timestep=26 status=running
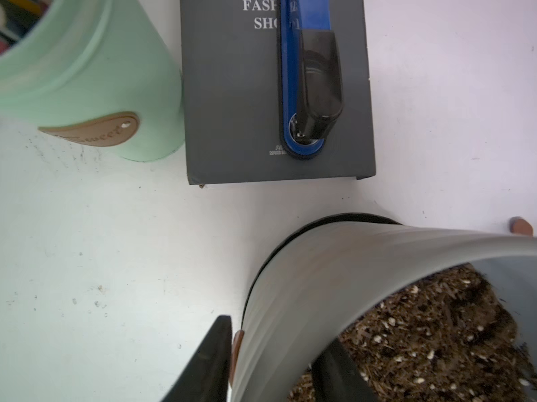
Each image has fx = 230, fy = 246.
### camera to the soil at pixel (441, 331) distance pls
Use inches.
5.5 in

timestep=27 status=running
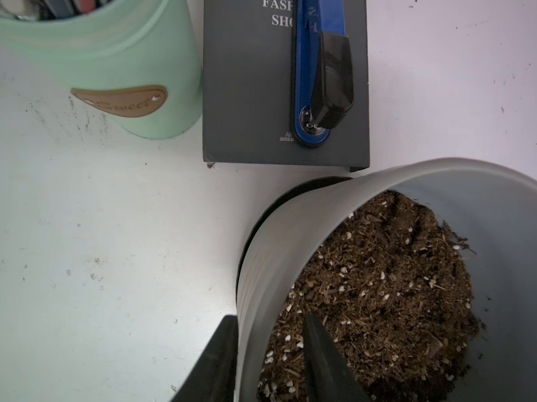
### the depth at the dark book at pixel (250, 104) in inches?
8.5 in

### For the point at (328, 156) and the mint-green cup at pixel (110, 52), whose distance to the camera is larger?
the point at (328, 156)

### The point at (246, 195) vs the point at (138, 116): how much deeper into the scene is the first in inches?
3.0 in

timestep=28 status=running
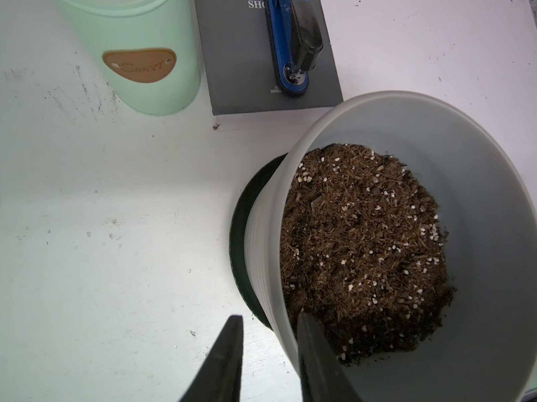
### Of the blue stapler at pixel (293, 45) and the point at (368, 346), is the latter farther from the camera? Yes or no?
no

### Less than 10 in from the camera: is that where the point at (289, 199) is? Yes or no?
yes

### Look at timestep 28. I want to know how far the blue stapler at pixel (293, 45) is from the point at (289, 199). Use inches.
6.2 in

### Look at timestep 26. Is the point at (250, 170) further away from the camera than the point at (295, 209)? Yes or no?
no

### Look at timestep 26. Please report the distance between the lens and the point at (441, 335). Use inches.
5.5 in

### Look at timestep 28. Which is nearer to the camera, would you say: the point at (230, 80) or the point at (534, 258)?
the point at (534, 258)

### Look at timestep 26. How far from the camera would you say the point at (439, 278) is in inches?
5.7 in

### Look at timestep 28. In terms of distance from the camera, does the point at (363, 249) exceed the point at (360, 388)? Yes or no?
yes

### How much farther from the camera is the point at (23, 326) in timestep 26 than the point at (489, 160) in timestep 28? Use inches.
2.6 in

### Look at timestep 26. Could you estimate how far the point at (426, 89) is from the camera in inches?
9.9 in

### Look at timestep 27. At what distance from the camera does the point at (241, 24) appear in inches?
8.5 in

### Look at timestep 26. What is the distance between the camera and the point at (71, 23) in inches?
3.6 in

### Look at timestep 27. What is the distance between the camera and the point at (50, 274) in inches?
8.9 in

